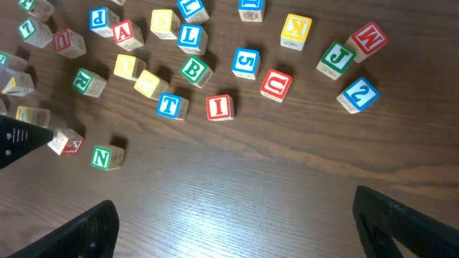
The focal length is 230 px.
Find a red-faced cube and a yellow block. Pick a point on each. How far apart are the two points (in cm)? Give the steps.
Red-faced cube: at (277, 81), depth ≈ 28.1 cm
Yellow block: at (297, 26), depth ≈ 28.0 cm
Gap across the image ≈ 7.1 cm
Depth gap = 28.1 - 28.0 = 0.1 cm
Straight-line distance = √(gap across the image² + depth gap²) = √(7.1² + 0.1²) = 7.1 cm
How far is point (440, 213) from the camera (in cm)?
26.8
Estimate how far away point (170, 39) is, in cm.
34.5
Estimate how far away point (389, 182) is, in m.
0.280
